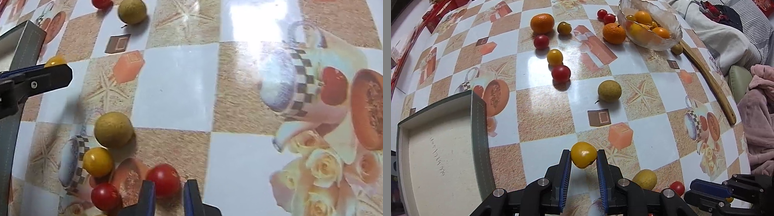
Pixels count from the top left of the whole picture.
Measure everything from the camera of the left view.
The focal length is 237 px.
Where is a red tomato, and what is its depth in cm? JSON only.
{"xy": [162, 180], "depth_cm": 13.5}
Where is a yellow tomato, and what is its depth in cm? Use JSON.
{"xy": [97, 160], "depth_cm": 16.2}
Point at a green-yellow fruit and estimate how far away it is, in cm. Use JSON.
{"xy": [112, 130], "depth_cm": 15.5}
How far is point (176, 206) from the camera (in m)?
0.14
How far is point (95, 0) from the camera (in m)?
0.22
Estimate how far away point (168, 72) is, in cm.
17.3
